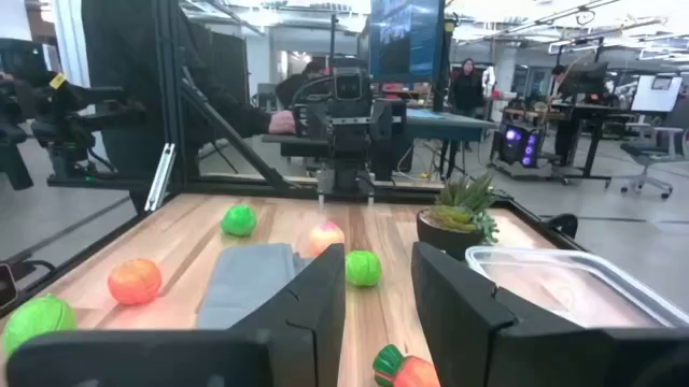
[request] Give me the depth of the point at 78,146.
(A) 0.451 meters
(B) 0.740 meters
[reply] (B)
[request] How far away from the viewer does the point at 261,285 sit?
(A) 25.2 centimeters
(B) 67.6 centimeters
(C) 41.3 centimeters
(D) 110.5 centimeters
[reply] (C)
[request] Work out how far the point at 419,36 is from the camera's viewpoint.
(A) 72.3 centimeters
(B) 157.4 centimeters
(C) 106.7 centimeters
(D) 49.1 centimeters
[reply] (C)
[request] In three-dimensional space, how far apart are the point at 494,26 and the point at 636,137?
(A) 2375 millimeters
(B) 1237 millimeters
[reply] (A)
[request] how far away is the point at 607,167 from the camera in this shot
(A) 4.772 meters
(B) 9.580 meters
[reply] (A)
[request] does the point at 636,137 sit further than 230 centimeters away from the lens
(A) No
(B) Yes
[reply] (B)
